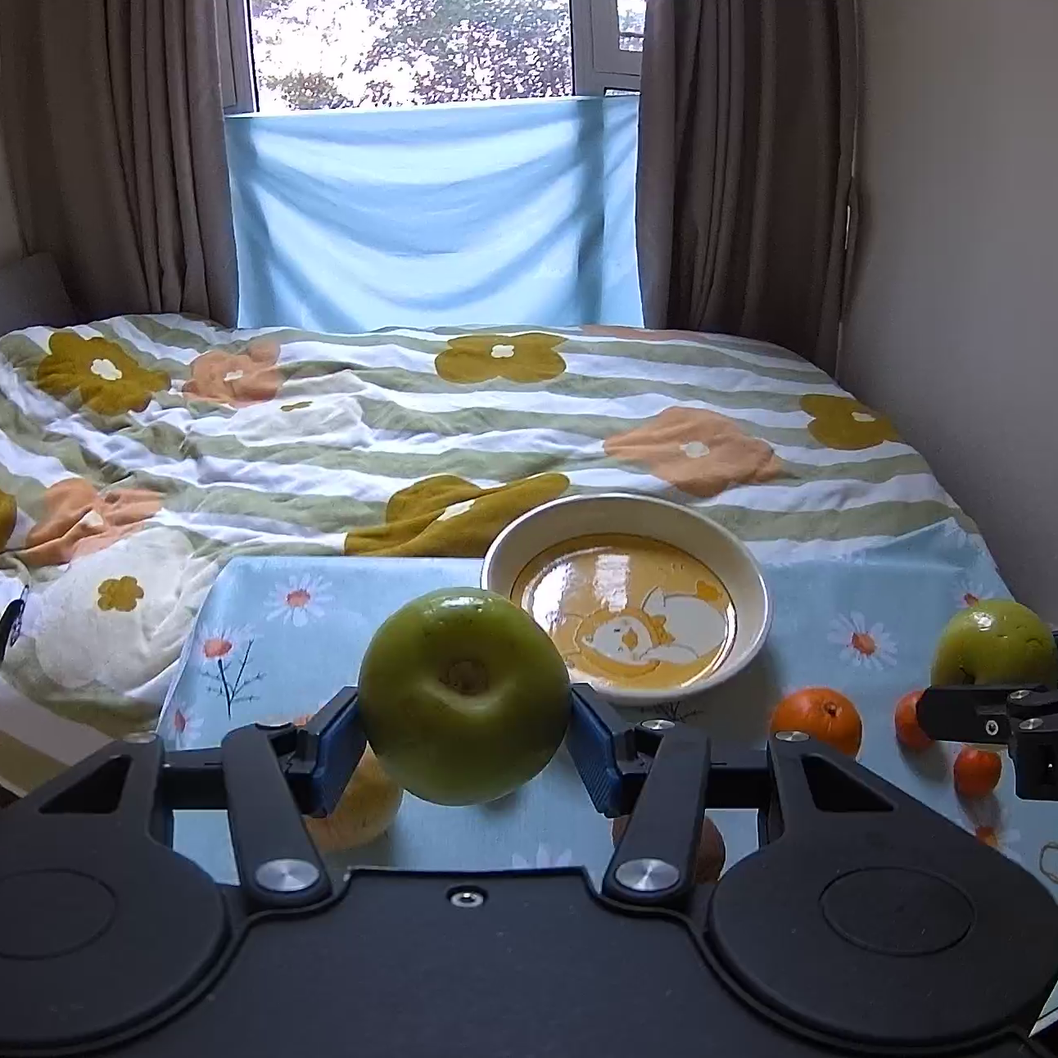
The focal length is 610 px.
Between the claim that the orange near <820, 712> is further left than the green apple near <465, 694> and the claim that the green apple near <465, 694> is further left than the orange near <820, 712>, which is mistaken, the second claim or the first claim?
the first claim

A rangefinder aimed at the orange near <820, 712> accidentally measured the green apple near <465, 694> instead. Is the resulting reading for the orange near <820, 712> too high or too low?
too low

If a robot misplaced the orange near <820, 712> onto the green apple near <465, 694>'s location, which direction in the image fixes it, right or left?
right

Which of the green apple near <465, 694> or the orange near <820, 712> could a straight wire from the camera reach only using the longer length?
the orange

